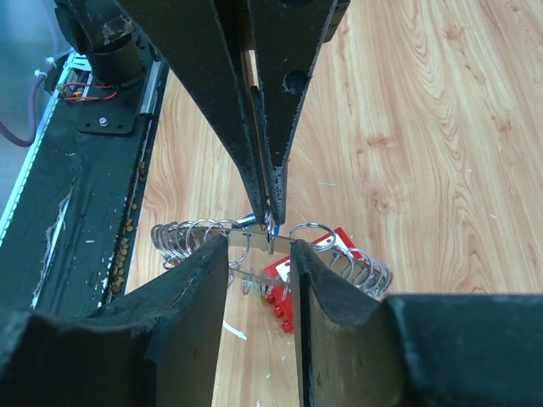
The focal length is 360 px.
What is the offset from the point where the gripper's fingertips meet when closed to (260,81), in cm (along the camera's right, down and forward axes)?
(0.2, -5.4, -4.0)

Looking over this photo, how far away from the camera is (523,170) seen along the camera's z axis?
45.8cm

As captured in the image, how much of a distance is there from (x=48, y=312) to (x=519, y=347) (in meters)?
0.414

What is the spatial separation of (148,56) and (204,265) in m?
0.475

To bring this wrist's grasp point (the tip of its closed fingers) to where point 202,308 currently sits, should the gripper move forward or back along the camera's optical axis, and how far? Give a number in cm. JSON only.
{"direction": "back", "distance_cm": 5.1}

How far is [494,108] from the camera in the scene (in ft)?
1.653

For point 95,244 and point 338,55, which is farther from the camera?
point 338,55

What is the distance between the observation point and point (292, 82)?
0.111 meters

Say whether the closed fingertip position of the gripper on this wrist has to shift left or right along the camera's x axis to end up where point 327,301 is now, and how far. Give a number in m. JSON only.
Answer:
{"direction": "right", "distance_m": 0.018}

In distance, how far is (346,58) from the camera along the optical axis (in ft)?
1.754

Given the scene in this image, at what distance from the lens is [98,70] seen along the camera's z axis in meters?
0.451

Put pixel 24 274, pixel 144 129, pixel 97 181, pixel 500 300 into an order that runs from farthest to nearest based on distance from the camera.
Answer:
pixel 144 129
pixel 97 181
pixel 24 274
pixel 500 300

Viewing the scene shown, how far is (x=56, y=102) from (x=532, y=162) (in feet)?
2.047

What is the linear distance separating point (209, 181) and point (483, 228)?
324 mm

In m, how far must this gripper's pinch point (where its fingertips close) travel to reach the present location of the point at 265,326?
0.234

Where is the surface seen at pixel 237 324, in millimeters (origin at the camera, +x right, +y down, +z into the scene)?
(-34, 119, 359)

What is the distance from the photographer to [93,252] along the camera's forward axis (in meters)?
0.386

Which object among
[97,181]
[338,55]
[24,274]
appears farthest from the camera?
[338,55]

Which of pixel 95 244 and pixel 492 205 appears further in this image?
pixel 492 205

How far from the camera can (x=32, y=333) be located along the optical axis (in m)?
0.035

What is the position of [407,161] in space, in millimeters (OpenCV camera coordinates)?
(172, -53, 456)

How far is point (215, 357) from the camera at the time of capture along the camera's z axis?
0.117 metres

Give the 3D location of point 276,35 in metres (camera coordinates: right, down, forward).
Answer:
(0.001, -0.044, 0.094)

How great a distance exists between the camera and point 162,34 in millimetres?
90

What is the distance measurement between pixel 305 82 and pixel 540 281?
1.370ft

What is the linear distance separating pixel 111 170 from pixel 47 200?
7.5 centimetres

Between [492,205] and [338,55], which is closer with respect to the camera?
[492,205]
